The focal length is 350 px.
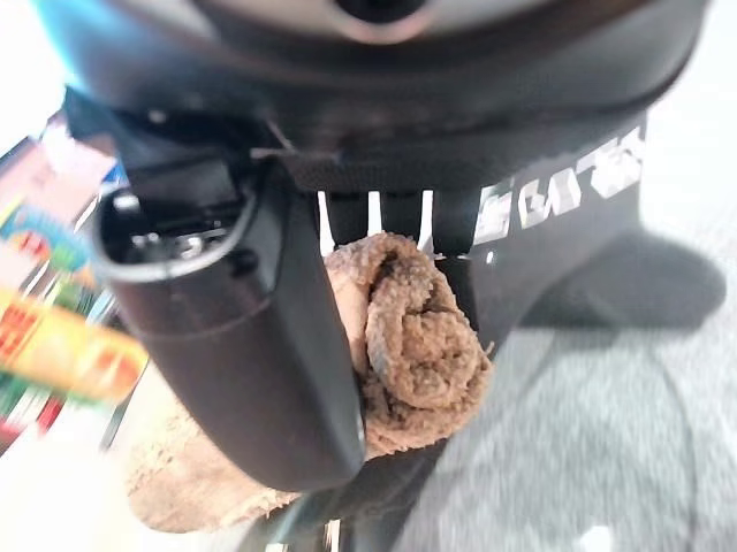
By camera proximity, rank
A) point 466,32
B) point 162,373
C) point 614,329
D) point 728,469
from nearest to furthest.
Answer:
point 466,32 < point 162,373 < point 728,469 < point 614,329

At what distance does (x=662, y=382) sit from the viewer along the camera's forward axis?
10.8 centimetres

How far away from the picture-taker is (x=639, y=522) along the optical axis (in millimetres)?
96

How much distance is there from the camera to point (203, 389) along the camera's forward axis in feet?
0.23

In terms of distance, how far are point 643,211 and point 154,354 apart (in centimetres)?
17.2

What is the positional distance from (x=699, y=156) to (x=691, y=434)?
10.6 centimetres

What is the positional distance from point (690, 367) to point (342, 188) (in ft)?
0.39

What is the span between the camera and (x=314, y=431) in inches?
3.14

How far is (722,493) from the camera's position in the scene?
87 mm

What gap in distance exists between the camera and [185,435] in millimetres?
120

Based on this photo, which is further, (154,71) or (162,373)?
(162,373)

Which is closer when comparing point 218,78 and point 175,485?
point 218,78

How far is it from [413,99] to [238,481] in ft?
0.42

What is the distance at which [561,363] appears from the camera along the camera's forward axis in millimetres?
130

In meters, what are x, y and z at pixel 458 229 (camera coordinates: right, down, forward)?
(0.033, -0.020, 0.124)

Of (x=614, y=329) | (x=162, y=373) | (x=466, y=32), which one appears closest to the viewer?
(x=466, y=32)

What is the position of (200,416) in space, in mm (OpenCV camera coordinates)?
(-35, 28, 75)

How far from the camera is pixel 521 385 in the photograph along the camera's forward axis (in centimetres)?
13.6

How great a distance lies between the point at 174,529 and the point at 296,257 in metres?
0.14

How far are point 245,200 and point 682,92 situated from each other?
0.20 meters

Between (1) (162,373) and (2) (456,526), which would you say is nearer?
(1) (162,373)

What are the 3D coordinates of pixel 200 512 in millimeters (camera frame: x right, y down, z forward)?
(-62, 85, 131)

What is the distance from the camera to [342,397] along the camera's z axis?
0.268ft
